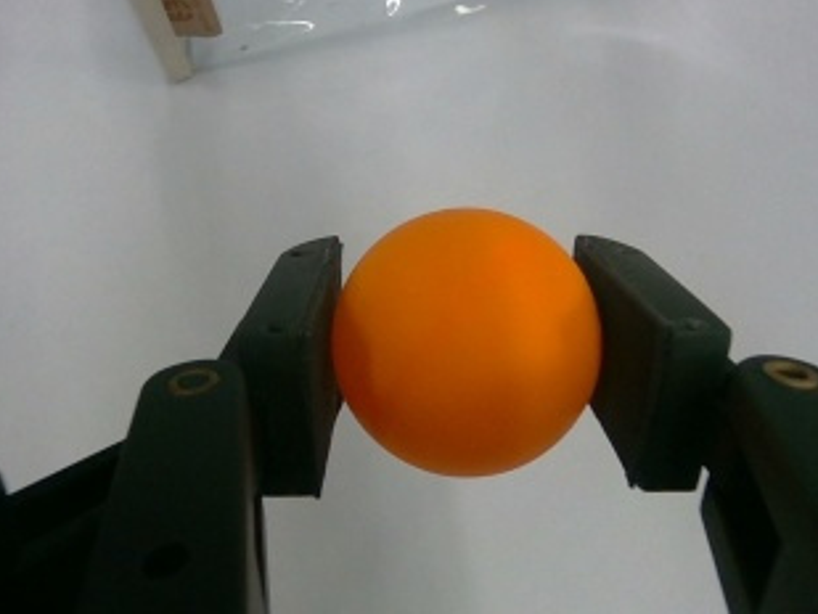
[request] Can you tell whether the small smooth orange ball near [467, 329] is broader than 2 cm?
(a) Yes
(b) No
[reply] (a) Yes
[request] What is the distance between the camera and the small smooth orange ball near [467, 329]?
(a) 30.6 cm
(b) 12.9 cm
(c) 8.4 cm
(d) 19.8 cm
[reply] (c) 8.4 cm
